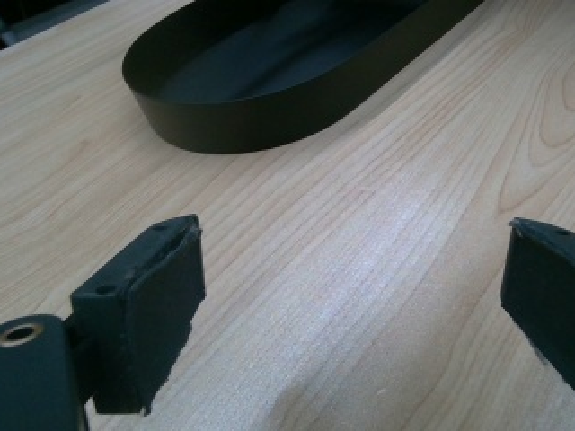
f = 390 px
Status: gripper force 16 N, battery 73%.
Tell me how far into the scene point column 374, row 281 sits, measured from the camera. Report lengths in m. Number only.
0.140
which one is more distant point column 241, row 412 or the tray at column 293, row 99
tray at column 293, row 99
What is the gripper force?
The gripper force is 16 N.
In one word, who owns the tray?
Unknown
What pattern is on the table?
The table has a light wood-grain pattern.
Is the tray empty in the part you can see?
Yes, it looks empty.
